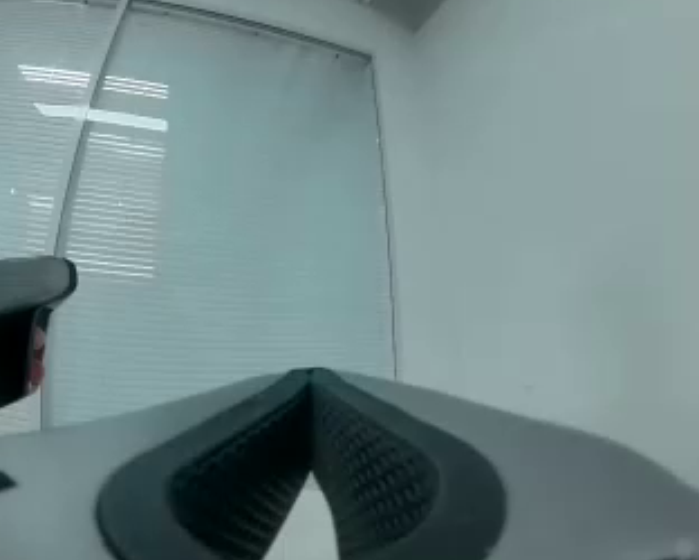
nearer to lens (pixel column 399, row 140 / pixel column 45, row 202) ... pixel column 45, row 202
pixel column 395, row 325 observed depth (centimeters) ... 119.0
depth to pixel column 303, row 137 (centimeters) ... 111.3
shallower of pixel column 424, row 225 and pixel column 238, row 370 ... pixel column 238, row 370
